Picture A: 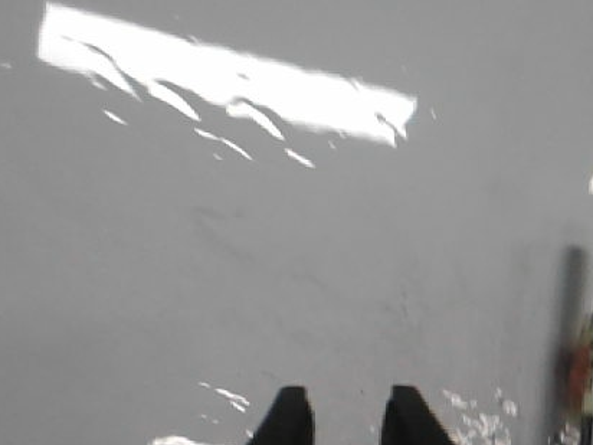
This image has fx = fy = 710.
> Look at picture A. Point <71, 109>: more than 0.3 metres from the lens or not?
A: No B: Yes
A
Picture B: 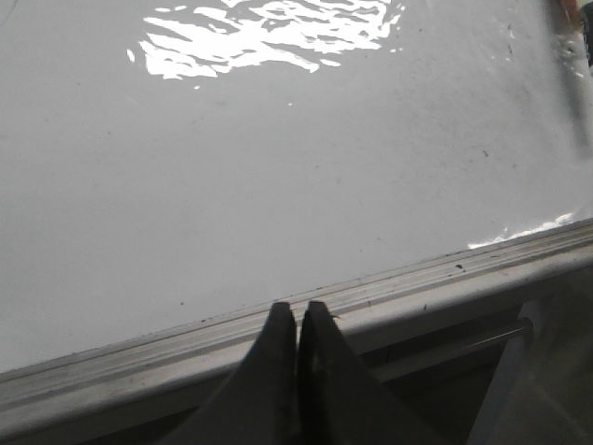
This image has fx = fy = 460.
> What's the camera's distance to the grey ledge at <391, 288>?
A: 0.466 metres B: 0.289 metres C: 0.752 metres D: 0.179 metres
D
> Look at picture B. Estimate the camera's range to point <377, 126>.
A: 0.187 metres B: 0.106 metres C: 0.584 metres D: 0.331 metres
A
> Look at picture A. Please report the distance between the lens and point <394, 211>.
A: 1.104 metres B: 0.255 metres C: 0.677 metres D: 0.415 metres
B
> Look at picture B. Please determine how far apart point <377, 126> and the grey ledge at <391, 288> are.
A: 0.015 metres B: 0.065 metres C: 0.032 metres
B
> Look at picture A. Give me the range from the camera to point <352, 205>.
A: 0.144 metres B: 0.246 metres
B
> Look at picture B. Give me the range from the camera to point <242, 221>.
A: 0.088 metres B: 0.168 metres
B
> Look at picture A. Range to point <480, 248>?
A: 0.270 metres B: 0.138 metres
A
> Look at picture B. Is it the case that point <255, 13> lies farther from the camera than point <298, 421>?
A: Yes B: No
A
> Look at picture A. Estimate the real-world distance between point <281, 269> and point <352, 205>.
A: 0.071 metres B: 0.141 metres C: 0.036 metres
C
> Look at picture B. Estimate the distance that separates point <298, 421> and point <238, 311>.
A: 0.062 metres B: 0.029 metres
A
